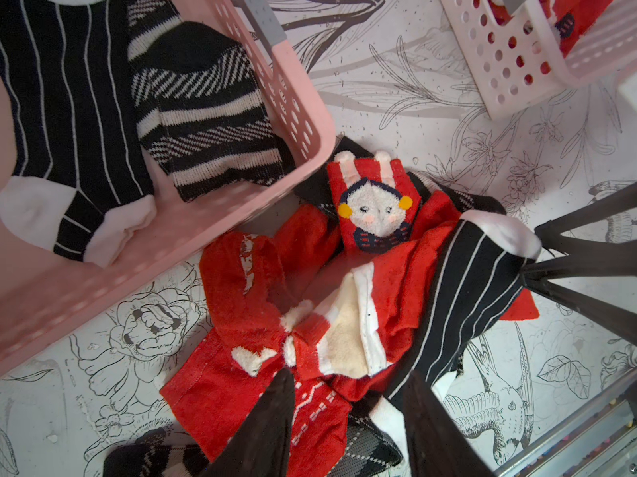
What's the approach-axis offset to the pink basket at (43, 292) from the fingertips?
roughly 9.4 centimetres

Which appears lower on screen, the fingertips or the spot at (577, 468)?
the spot at (577, 468)

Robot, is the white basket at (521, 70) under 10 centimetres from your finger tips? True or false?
false

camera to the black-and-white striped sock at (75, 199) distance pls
roughly 18.9 centimetres

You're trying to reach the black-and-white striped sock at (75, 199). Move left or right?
left

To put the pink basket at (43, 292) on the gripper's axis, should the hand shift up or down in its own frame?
down

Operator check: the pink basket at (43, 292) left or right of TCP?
left

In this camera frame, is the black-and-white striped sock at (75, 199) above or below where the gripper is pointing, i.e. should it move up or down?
up

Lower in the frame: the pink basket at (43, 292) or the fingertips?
the fingertips

